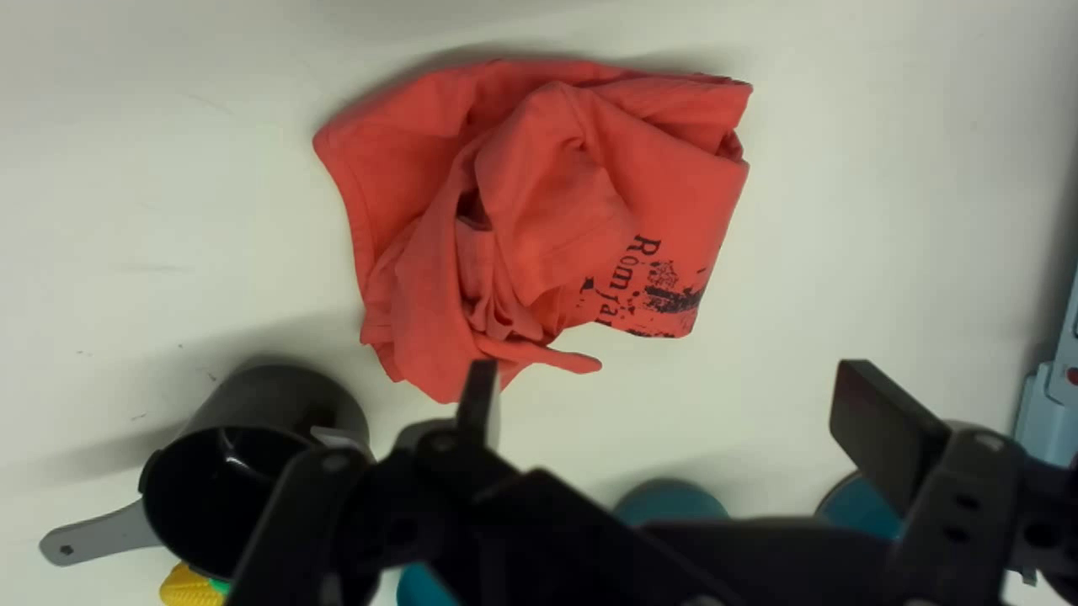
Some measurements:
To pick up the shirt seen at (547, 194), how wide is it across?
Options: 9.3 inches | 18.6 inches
9.3 inches
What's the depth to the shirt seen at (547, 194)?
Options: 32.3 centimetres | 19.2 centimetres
32.3 centimetres
